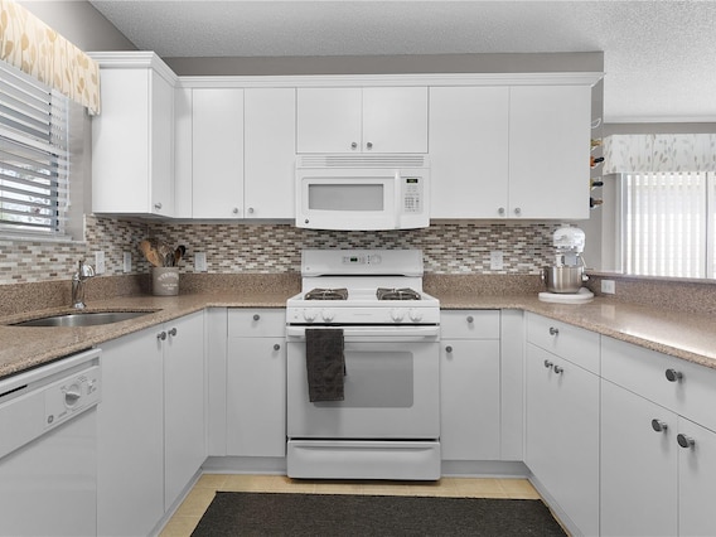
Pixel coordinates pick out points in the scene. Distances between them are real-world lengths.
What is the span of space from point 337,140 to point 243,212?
0.69 meters

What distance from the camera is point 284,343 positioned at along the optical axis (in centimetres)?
231

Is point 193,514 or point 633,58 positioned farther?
point 633,58

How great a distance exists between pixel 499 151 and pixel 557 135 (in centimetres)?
34

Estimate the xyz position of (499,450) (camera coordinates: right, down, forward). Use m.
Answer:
(0.73, 0.94, 2.29)

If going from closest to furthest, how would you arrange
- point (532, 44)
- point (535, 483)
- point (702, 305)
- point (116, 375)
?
point (116, 375), point (702, 305), point (535, 483), point (532, 44)

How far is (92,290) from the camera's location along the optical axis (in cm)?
231

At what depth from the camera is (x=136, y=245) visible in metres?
2.80

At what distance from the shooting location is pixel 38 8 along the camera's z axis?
1930 millimetres

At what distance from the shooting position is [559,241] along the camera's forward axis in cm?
260

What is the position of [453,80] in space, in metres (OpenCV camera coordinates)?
(0.54, -1.08, 2.54)

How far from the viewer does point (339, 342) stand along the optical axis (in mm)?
2175

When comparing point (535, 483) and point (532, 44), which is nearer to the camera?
point (535, 483)

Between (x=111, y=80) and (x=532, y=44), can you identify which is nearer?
(x=111, y=80)

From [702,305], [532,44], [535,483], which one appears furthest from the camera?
[532,44]

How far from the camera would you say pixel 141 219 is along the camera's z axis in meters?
2.84

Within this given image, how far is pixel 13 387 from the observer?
37.8 inches

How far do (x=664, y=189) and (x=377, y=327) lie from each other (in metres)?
4.62

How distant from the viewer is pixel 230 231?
2895mm

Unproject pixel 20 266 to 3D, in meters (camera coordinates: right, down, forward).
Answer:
(-1.40, -0.01, 1.82)

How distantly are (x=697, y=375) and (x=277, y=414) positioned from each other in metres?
1.81

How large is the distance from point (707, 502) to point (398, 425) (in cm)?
137

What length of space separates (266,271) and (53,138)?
1326 mm
